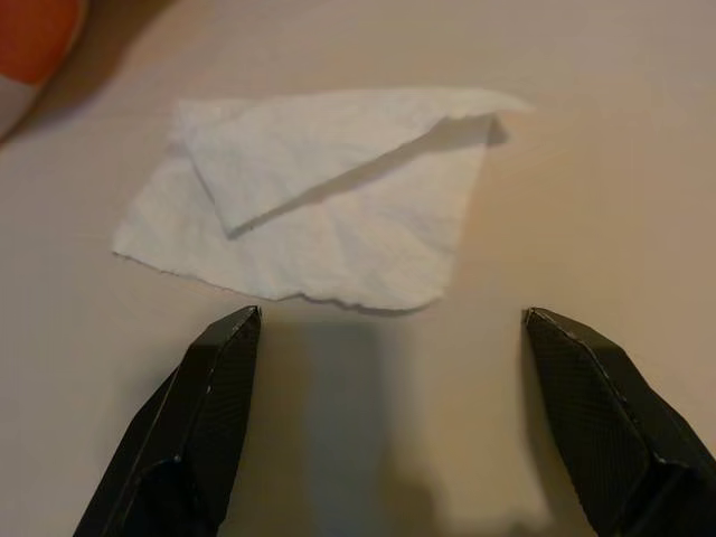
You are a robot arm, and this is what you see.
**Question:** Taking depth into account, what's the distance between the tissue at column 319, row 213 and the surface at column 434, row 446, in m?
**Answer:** Approximately 0.064 m.

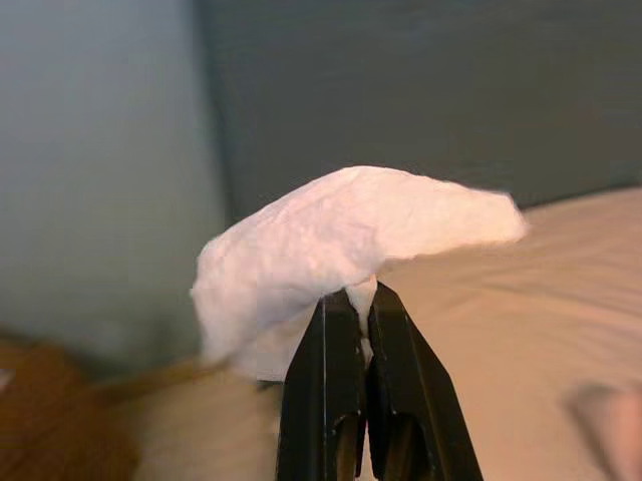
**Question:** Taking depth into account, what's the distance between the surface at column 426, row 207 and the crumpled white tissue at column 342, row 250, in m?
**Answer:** Approximately 0.022 m.

